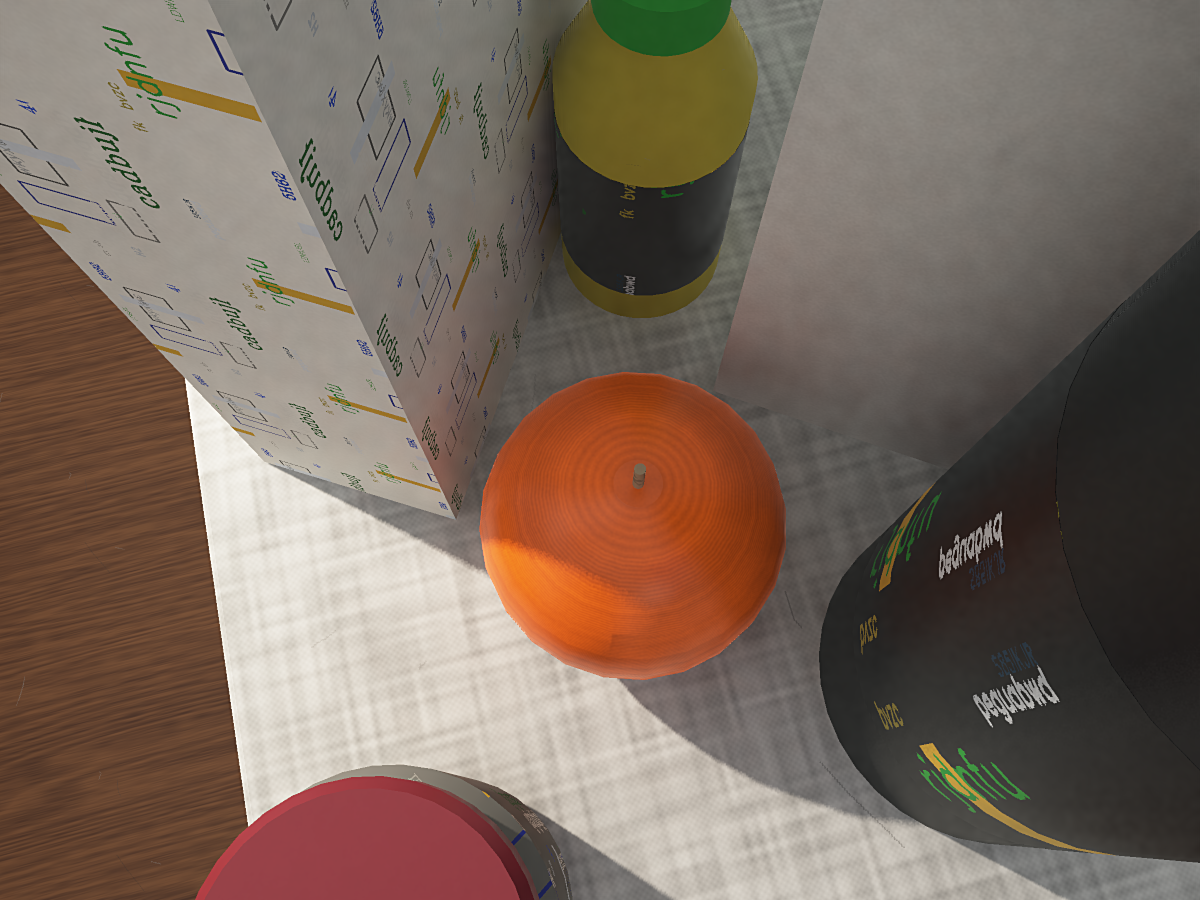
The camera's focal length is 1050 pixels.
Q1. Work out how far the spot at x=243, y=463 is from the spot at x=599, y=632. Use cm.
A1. Approximately 12.9 cm

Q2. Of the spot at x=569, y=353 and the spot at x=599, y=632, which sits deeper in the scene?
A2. The spot at x=569, y=353

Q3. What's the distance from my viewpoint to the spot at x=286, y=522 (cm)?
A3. Approximately 29.7 cm

